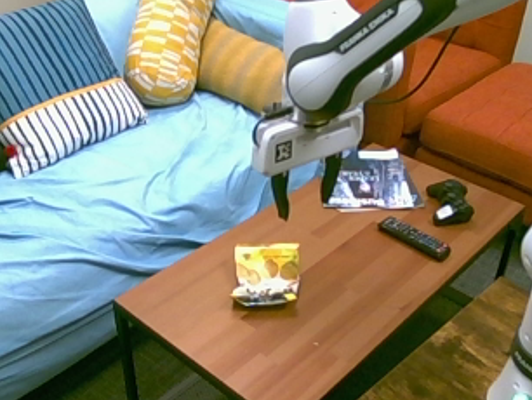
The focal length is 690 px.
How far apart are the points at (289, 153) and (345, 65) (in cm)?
23.3
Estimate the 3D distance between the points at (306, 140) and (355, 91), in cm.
19.2
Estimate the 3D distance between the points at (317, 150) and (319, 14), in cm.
22.0
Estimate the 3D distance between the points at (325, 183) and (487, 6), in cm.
45.4
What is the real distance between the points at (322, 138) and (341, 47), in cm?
25.7
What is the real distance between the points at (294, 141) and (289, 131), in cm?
2.6
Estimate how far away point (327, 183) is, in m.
1.15
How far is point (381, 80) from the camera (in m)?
0.91
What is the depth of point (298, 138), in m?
1.04
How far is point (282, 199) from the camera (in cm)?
110.5
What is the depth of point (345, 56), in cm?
82.7
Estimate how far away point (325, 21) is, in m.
0.94
